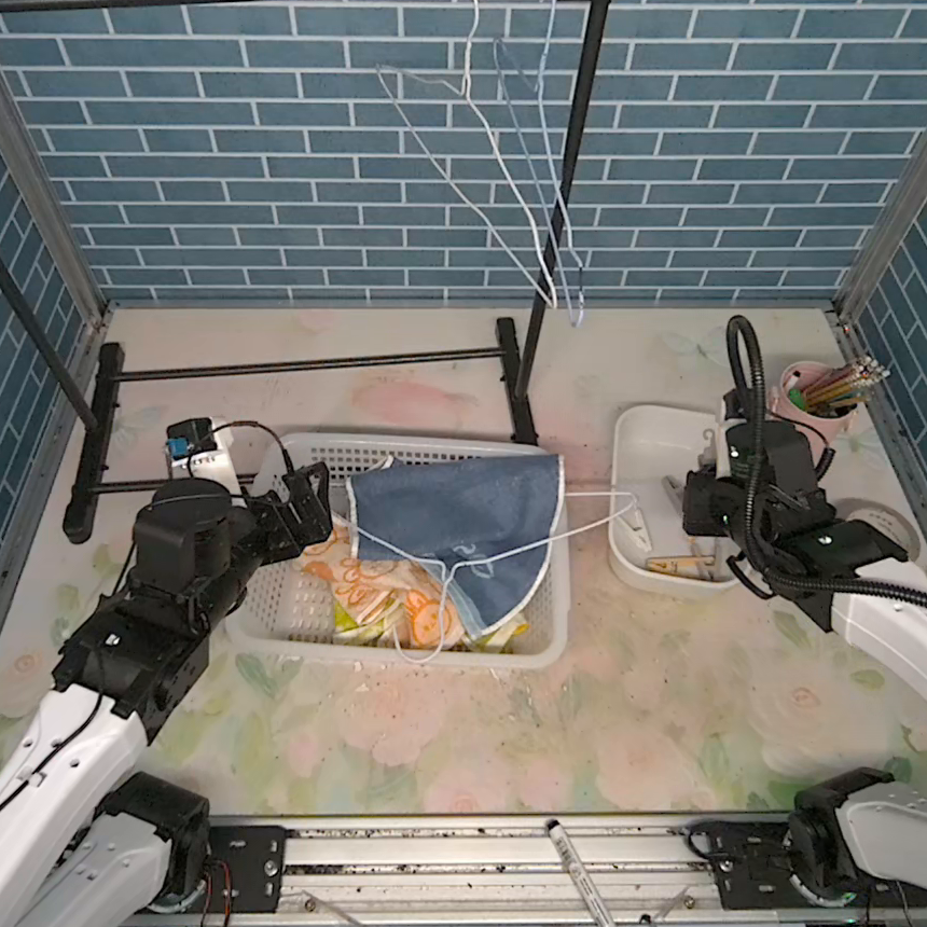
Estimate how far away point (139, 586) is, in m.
0.578
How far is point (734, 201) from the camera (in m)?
1.129
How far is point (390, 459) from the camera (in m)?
0.947
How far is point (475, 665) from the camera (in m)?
0.876
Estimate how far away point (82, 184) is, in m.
1.104
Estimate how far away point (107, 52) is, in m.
0.951
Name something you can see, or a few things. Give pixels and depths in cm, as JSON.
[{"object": "orange bunny towel", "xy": [415, 603], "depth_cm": 82.5}, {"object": "blue bear towel", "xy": [489, 525], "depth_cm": 89.4}, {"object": "bundle of coloured pencils", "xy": [849, 384], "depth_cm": 93.3}, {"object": "black clothes rack frame", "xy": [98, 384], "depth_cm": 111.7}]
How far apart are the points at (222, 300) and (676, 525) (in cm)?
76.4
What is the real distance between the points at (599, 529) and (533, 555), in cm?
7.9
